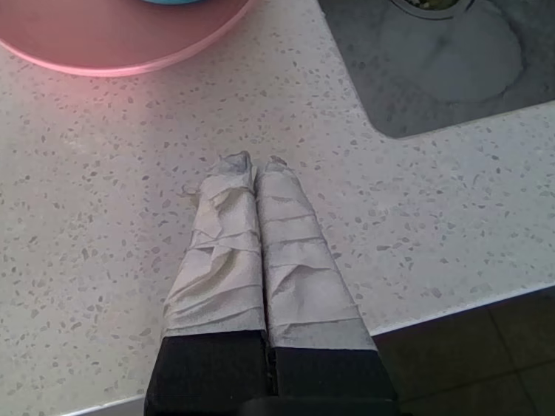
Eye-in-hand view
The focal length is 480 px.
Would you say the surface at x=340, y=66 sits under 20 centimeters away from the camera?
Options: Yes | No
No
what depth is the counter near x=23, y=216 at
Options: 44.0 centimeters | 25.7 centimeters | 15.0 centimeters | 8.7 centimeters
25.7 centimeters
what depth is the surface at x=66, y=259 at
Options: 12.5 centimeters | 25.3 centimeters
25.3 centimeters
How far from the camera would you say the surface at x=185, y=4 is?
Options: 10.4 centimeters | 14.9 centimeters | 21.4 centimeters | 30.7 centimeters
30.7 centimeters
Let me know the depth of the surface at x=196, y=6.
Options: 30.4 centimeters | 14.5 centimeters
30.4 centimeters
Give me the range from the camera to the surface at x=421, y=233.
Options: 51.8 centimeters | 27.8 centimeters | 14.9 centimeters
27.8 centimeters
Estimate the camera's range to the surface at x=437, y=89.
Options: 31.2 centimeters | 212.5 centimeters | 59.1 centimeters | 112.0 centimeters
31.2 centimeters
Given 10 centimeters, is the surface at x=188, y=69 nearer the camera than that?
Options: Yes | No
No
